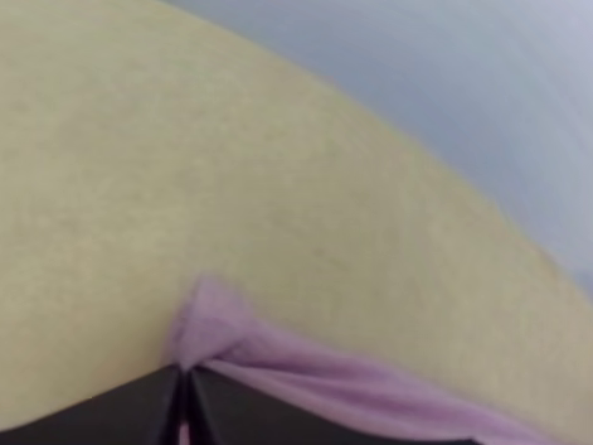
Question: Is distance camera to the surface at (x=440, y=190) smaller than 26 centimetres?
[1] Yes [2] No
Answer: 2

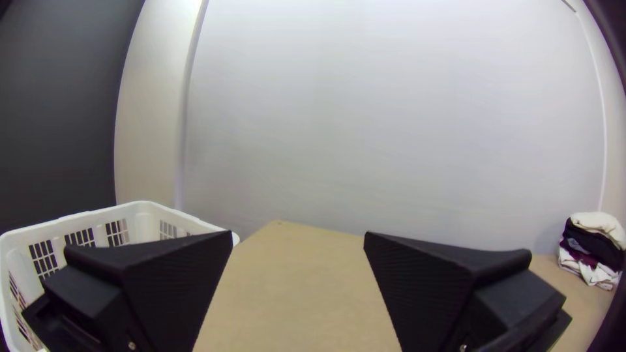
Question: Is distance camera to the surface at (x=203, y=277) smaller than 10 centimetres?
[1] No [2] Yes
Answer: 2

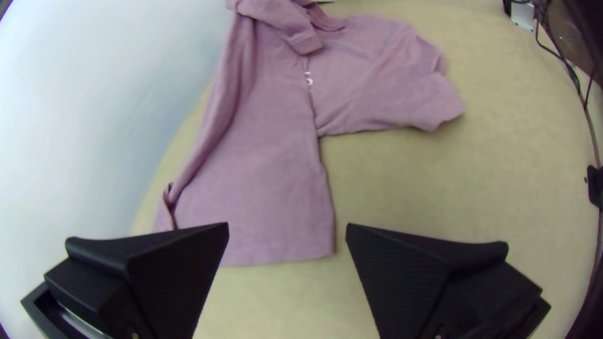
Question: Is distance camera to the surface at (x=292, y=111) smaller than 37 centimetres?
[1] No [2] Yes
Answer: 2

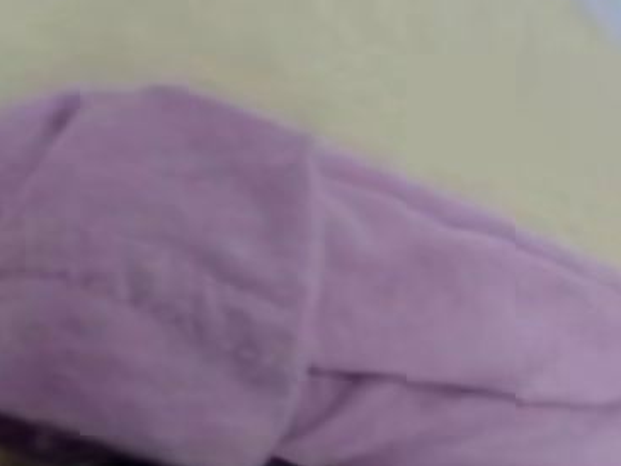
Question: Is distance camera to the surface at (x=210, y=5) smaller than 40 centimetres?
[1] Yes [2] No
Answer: 1

